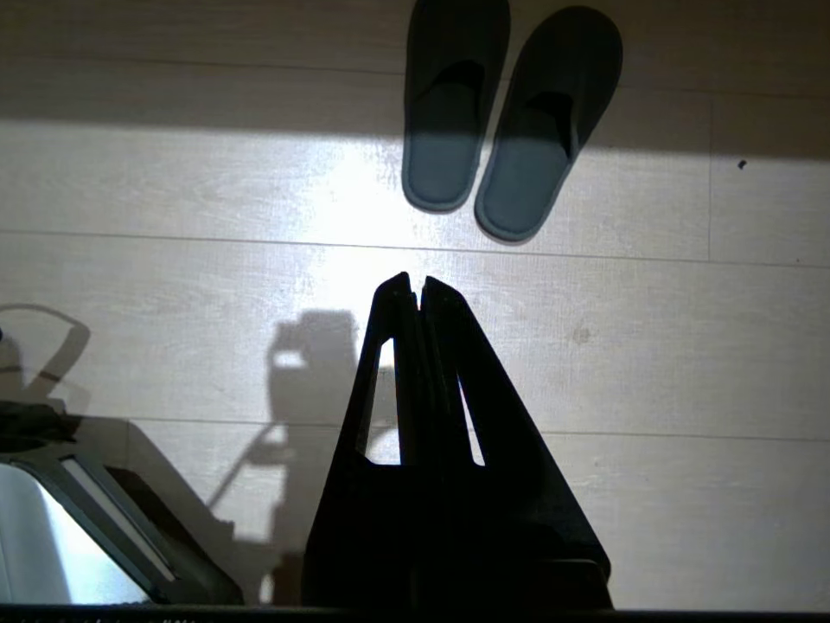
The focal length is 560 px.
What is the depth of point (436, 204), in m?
0.611
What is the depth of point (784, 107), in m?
0.634
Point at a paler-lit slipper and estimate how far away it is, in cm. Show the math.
Location: (569, 61)
Endpoints: (504, 106), (585, 141)
Size in the image = √((585 - 504)² + (141 - 106)²) = 88 px
Real size ≈ 9.7 cm
Distance from the camera = focal length × real size / size in the image = 560 × 9.7 / 88 = 61.7 cm
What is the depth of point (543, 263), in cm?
61.9
